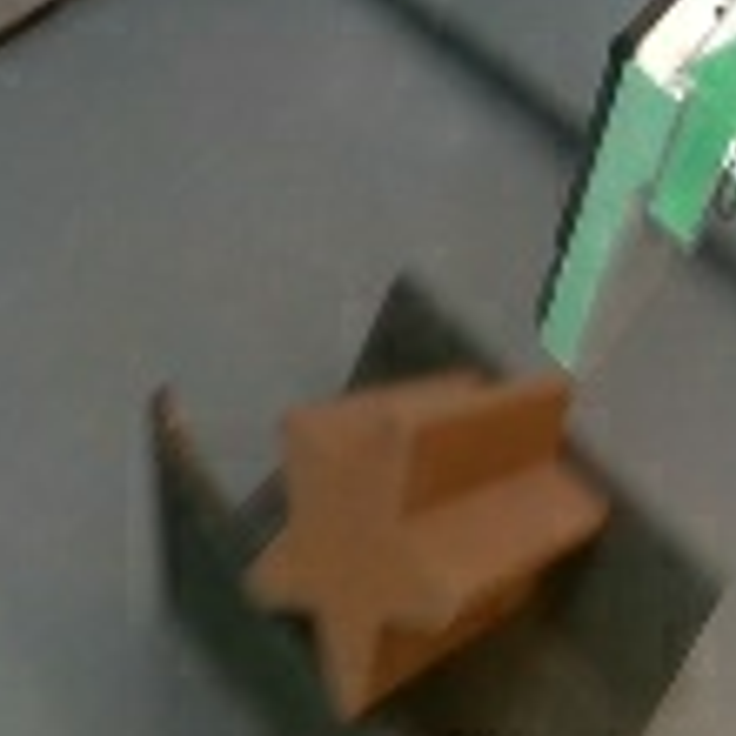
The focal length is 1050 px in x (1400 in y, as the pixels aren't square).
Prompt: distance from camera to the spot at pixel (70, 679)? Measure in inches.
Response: It's about 12.0 in away.

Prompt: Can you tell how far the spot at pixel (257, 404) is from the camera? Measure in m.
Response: Close to 0.361 m.

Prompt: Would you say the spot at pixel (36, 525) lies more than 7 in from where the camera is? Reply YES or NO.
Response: YES

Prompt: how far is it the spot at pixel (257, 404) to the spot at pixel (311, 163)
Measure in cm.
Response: Roughly 9.5 cm in a straight line.

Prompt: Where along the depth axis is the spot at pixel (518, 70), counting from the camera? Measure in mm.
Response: Depth: 443 mm.

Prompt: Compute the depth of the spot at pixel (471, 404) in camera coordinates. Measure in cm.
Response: Approximately 25.6 cm.

